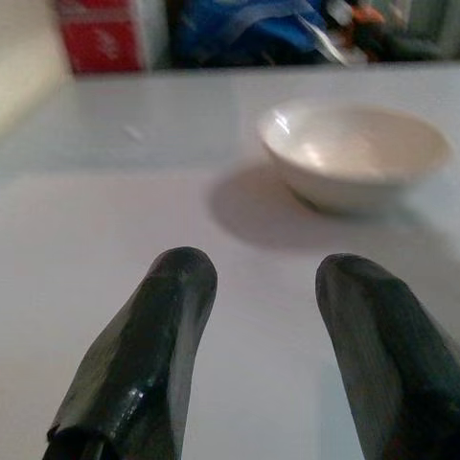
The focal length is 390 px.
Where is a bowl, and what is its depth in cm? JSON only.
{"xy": [349, 157], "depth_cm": 39.1}
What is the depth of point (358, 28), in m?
0.902
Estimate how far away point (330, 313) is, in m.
0.097
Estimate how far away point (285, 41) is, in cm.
84.1
